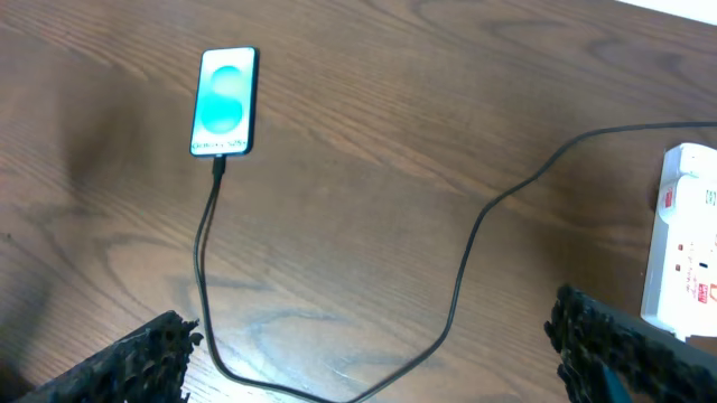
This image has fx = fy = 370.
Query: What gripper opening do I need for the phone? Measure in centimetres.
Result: 7.9 cm
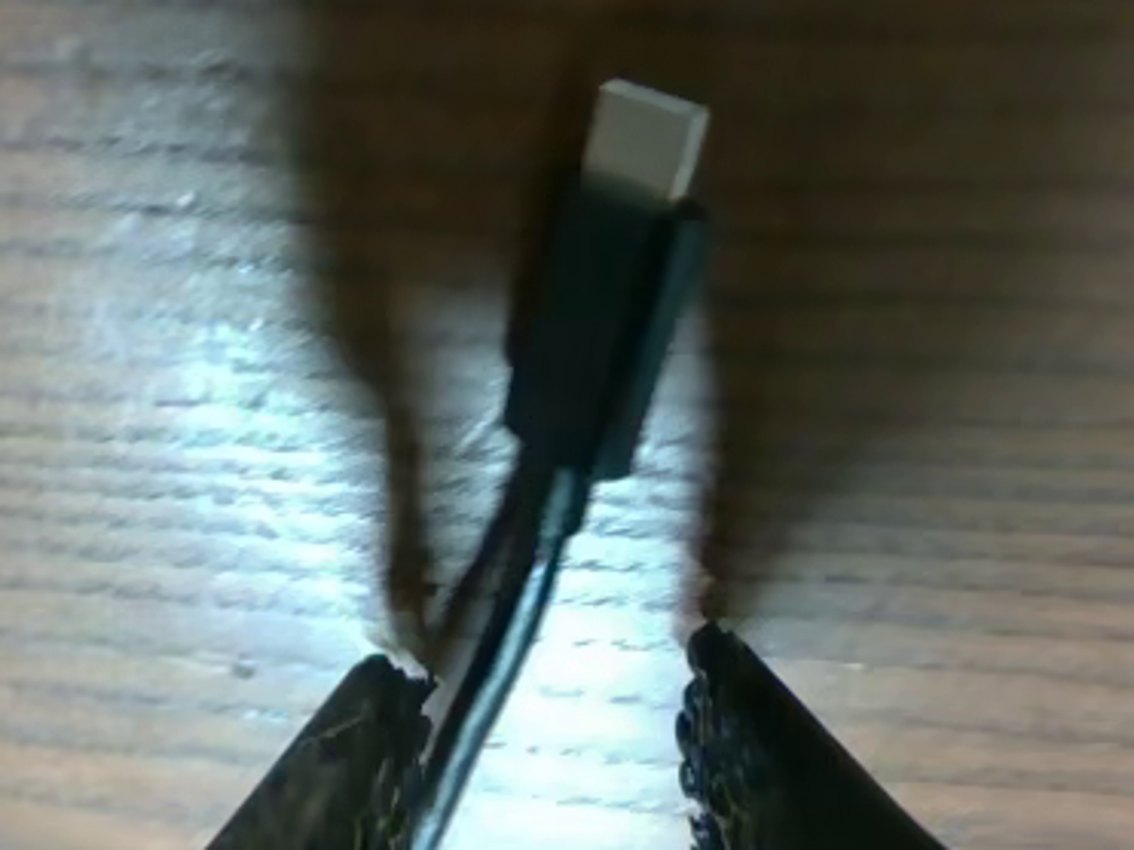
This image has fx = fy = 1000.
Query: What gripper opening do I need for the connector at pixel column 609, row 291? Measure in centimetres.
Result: 1.1 cm
